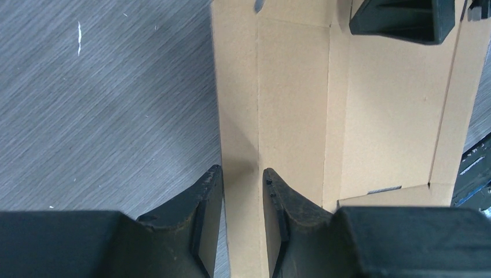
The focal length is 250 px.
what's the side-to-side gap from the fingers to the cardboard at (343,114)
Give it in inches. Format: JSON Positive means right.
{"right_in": 4}
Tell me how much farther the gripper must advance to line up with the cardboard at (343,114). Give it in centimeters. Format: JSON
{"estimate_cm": 11}
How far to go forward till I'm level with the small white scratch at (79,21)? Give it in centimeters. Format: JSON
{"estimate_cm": 12}
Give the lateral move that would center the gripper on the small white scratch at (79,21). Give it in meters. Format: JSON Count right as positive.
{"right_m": -0.13}
